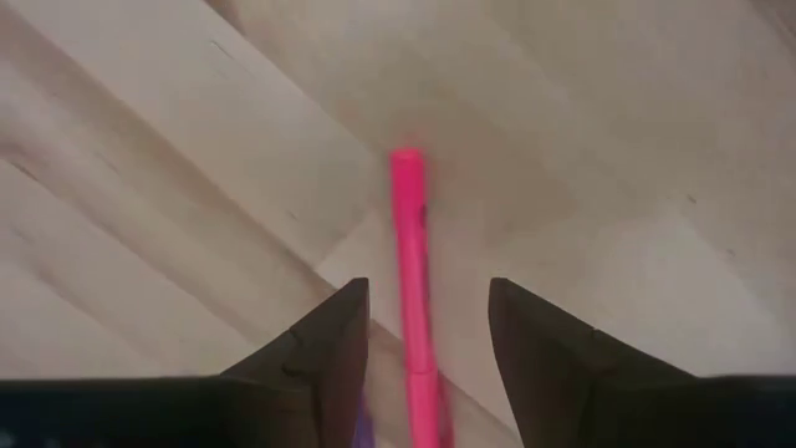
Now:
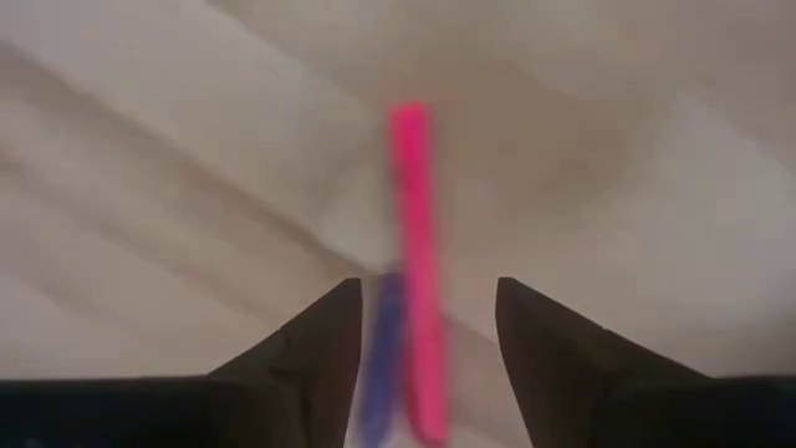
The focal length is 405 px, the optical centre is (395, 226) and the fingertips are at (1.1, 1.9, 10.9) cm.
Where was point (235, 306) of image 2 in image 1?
[228, 320]
